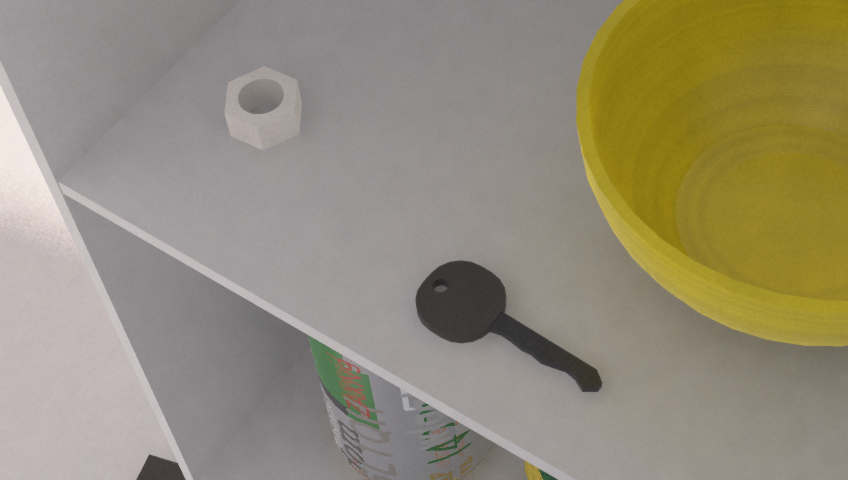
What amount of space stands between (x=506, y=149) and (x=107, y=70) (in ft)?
0.36

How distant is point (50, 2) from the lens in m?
0.36

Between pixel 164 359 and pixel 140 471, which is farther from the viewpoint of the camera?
pixel 140 471

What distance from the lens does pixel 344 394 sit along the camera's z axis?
0.49 meters

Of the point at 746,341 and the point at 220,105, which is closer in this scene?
the point at 746,341

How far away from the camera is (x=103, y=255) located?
0.43 m

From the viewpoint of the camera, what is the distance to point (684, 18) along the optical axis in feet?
1.20

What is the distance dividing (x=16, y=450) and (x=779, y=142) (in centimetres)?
53.2

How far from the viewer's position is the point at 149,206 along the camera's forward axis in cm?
38.5

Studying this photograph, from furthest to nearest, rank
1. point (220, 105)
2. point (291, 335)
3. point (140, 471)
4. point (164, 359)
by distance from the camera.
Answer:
1. point (140, 471)
2. point (291, 335)
3. point (164, 359)
4. point (220, 105)

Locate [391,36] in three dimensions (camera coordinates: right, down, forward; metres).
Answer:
(-0.009, -0.059, 0.415)

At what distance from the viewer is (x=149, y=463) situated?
75.0 cm

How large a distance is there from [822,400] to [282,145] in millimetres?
158

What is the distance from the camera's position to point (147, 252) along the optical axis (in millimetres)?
446

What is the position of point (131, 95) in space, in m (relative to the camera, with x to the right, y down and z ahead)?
(-0.082, -0.041, 0.403)

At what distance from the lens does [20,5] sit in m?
0.35

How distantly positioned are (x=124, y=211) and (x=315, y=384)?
7.77 inches
